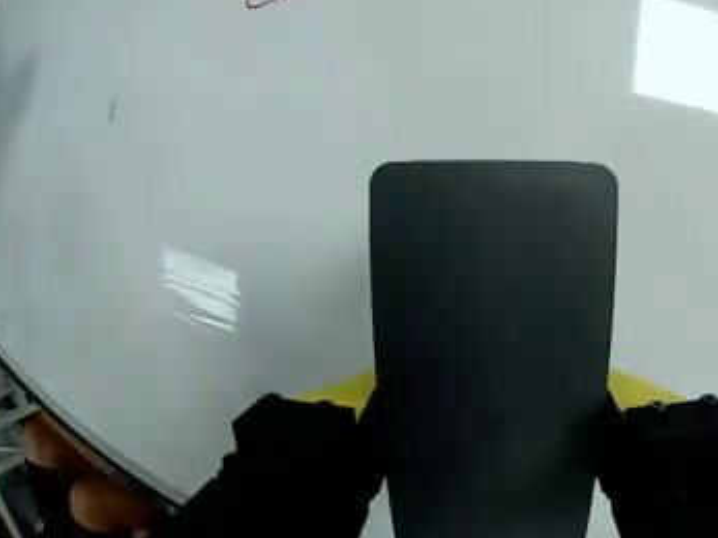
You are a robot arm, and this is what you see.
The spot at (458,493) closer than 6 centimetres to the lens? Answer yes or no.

No

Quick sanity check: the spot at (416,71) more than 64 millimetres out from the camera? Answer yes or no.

Yes

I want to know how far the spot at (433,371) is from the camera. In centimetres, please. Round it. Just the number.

9

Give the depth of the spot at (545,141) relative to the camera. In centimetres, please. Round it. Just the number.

15

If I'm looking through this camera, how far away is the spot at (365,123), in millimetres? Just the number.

168

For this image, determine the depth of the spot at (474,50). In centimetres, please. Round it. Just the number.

15

